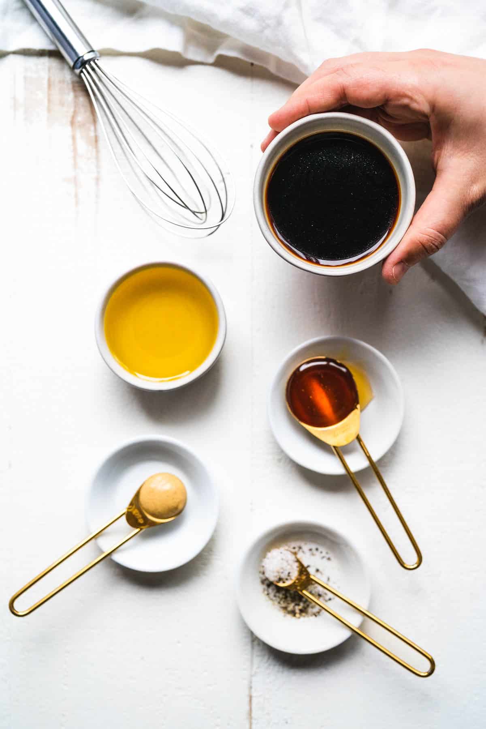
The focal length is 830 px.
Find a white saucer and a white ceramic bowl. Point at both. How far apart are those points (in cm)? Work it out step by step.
White saucer: at (371, 415), depth ≈ 47.5 cm
White ceramic bowl: at (362, 132), depth ≈ 41.8 cm
Gap across the image ≈ 14.7 cm
Depth gap = 47.5 − 41.8 = 5.7 cm
Total distance = √(gap across the image² + depth gap²) = √(14.7² + 5.7²) = 15.8 cm
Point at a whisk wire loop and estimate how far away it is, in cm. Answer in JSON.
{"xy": [160, 157], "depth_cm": 47.5}
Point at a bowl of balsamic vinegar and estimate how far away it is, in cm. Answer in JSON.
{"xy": [333, 193], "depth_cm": 41.9}
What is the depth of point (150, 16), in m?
0.478
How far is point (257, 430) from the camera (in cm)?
48.4
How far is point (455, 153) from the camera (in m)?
0.427
